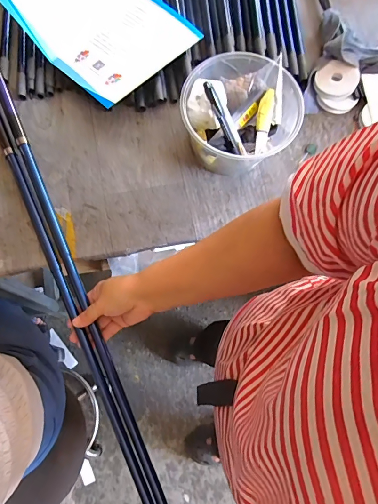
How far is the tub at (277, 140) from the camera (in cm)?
51.9
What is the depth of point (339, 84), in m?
0.566
